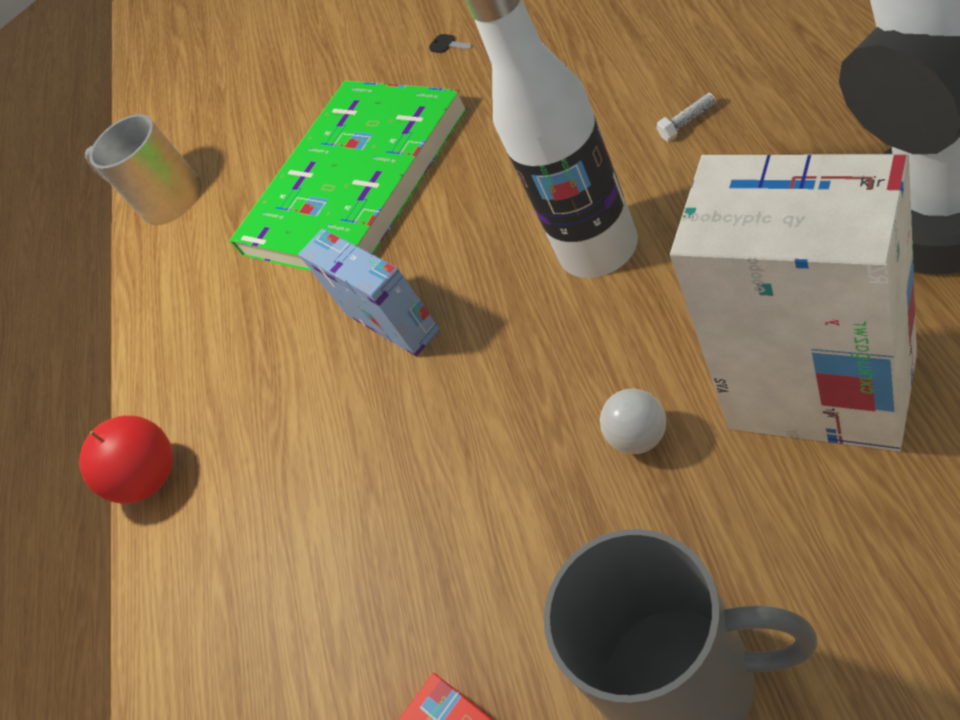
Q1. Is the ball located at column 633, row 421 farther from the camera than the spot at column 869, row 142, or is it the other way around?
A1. the spot at column 869, row 142

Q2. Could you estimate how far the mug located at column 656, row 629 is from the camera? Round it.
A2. about 54 centimeters

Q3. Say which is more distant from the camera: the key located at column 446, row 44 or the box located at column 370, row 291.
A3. the key

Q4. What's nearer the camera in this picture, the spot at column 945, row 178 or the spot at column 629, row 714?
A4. the spot at column 629, row 714

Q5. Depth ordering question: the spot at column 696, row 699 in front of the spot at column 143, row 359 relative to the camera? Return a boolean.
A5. true

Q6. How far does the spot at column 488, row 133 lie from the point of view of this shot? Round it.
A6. about 83 centimeters

